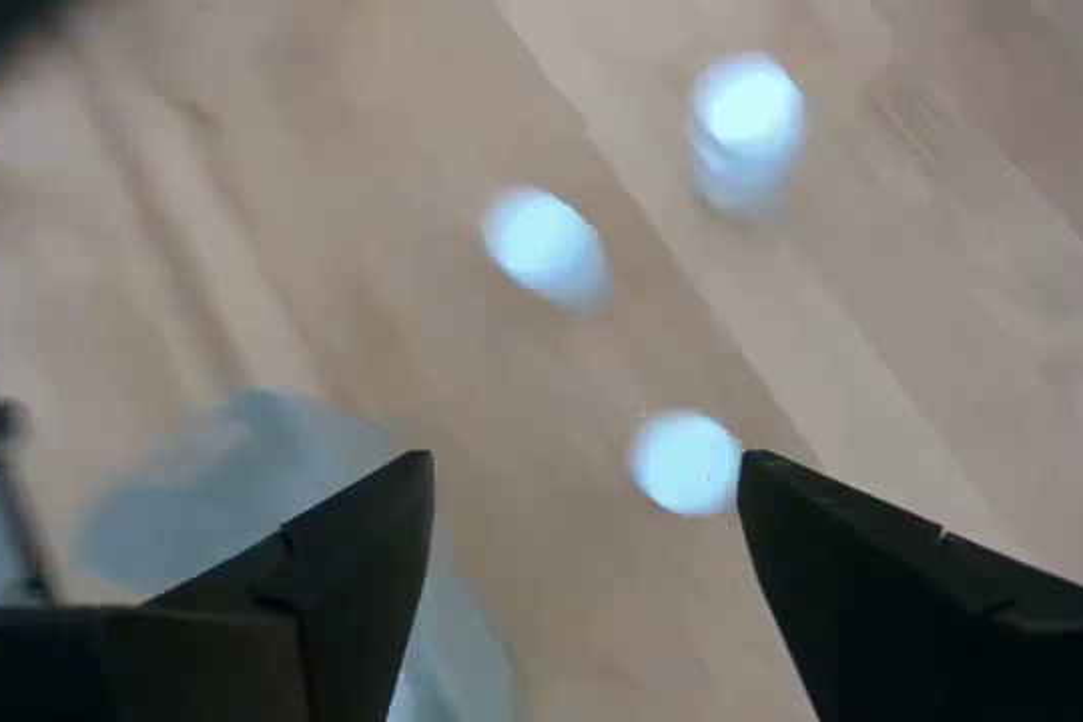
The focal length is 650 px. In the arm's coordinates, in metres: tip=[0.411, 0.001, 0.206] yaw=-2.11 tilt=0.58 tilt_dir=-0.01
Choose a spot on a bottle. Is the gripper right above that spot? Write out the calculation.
Bottle: at (686, 462)
Where the gripper would land: (668, 460)
Gap right in the image ≈ 0.007 m
Gap up in the image ≈ 0.000 m
Image right, in the arm's axes = (cos(yaw), sin(yaw)) = (cos(-2.11), sin(-2.11)) = (-0.513, -0.858)
Image up, in the arm's axes = (-sin(yaw), cos(yaw)) = (0.858, -0.513)
Move = gap right · image right + gap up · image up = 0.007 · (-0.513, -0.858) + 0.000 · (0.858, -0.513) = (-0.004, -0.006) m
New position = tip + move = (0.411, 0.001) + (-0.004, -0.006) = (0.407, -0.005) m
Length of the move = √((-0.004)² + (-0.006)²) = 0.007 m
Lined up (within 0.02 m)? 0.007 < 0.02, so yes
